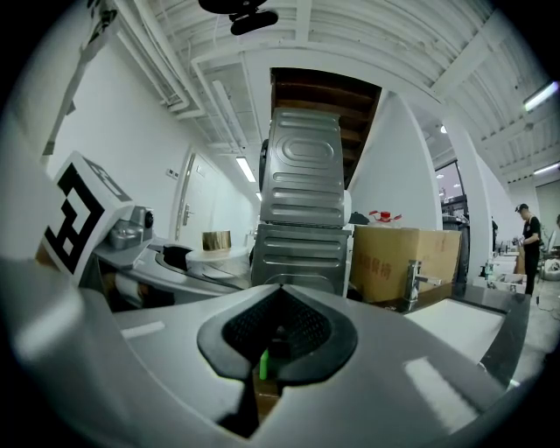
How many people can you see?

One person

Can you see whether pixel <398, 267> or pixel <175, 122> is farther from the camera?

pixel <175, 122>

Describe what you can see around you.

I'm in a white-walled room with a tall grey metal object with pressed ridges standing straight ahead. A cardboard box sits to its right, and a white block with a black-and-white marker pattern is on the left. Farther back on the right, a person in dark clothes is standing near some equipment.

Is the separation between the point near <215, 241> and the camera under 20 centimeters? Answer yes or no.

yes

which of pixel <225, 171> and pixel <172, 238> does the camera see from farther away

pixel <225, 171>

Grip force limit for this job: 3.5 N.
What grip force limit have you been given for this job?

The grip force limit is 3.5 N.

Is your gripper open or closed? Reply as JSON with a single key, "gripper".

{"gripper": "unclear"}

